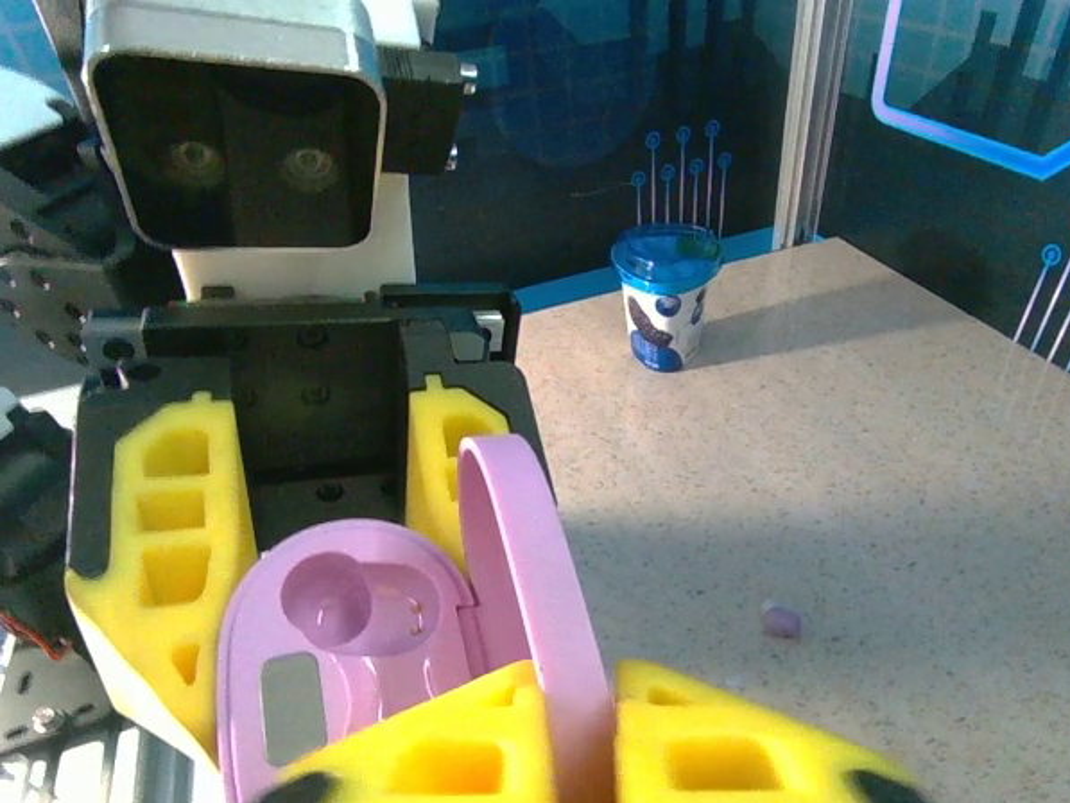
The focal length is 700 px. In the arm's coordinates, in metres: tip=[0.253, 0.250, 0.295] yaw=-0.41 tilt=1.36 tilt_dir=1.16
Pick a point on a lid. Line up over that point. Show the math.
Lid: pixel (527, 576)
Where the gripper would land: (586, 698)
Gap right in the picture ≈ -0.006 m
Gap up in the picture ≈ 0.005 m
Picture right, in the arm's axes = (cos(yaw), sin(yaw)) = (cos(-0.41), sin(-0.41)) = (0.917, -0.399)
Picture up, in the arm's axes = (-sin(yaw), cos(yaw)) = (0.399, 0.917)
Move = gap right × picture right + gap up × picture up = -0.006 × (0.917, -0.399) + 0.005 × (0.399, 0.917) = (-0.004, 0.007) m
New position = tip + move = (0.253, 0.250) + (-0.004, 0.007) = (0.249, 0.257) m
Length of the move = √((-0.004)² + 0.007²) = 0.008 m
Lined up to begin with (within 0.02 m)? 0.008 < 0.02, so yes
